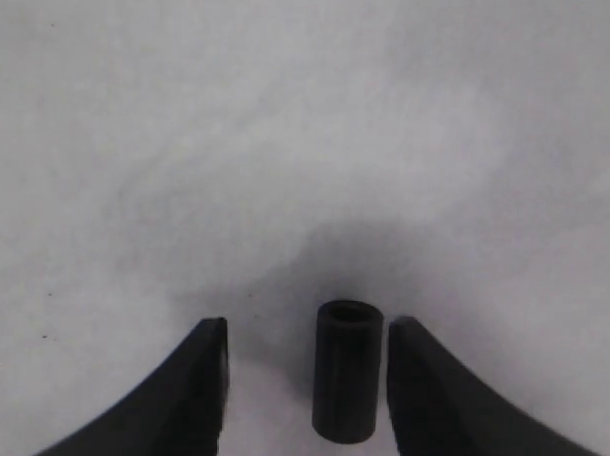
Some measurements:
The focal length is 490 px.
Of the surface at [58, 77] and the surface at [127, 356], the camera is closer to the surface at [58, 77].
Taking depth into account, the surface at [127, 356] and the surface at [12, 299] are 0.037 m apart.
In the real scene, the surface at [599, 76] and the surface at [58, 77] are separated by 0.148 m, point to point.
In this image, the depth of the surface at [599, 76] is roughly 0.138 m.
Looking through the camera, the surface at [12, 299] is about 0.144 m away.
